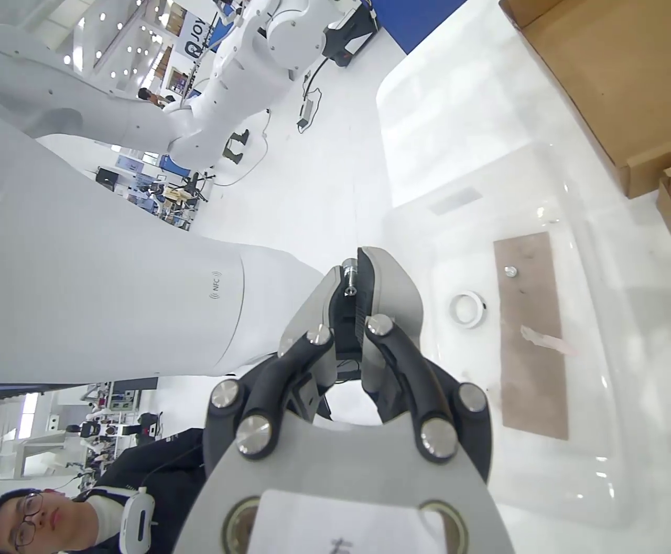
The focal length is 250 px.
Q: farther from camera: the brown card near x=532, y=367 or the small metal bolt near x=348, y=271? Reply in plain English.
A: As for the brown card near x=532, y=367 and the small metal bolt near x=348, y=271, the farther away is the brown card.
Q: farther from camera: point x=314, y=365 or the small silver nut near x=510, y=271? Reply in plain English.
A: As for point x=314, y=365 and the small silver nut near x=510, y=271, the farther away is the small silver nut near x=510, y=271.
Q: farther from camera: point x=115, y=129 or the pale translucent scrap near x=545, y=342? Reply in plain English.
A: As for point x=115, y=129 and the pale translucent scrap near x=545, y=342, the farther away is point x=115, y=129.
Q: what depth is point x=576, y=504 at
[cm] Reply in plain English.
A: Looking through the camera, point x=576, y=504 is about 20.9cm away.
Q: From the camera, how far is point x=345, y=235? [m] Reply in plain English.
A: The camera is separated from point x=345, y=235 by 1.654m.
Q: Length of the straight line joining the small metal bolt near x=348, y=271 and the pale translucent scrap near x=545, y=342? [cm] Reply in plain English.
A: A string stretched from the small metal bolt near x=348, y=271 to the pale translucent scrap near x=545, y=342 would measure 26.0cm.
